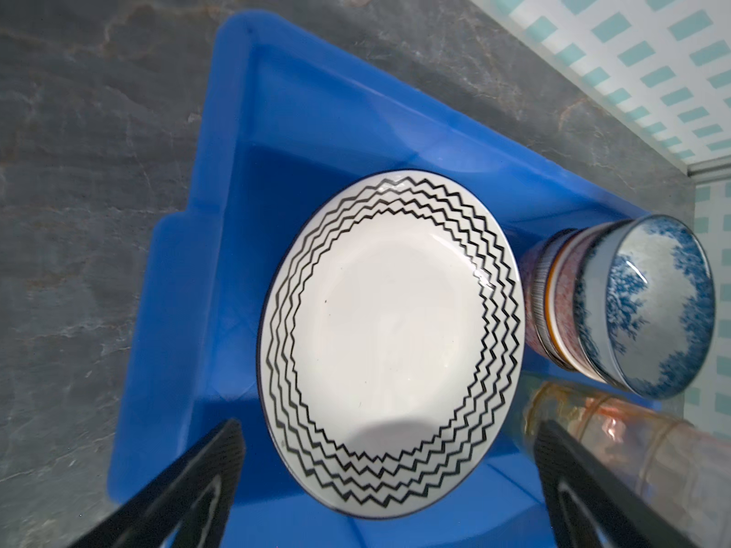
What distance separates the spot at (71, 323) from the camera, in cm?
17.4 cm
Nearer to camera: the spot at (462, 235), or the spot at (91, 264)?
the spot at (91, 264)
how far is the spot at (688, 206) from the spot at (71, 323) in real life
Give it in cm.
81.5 cm
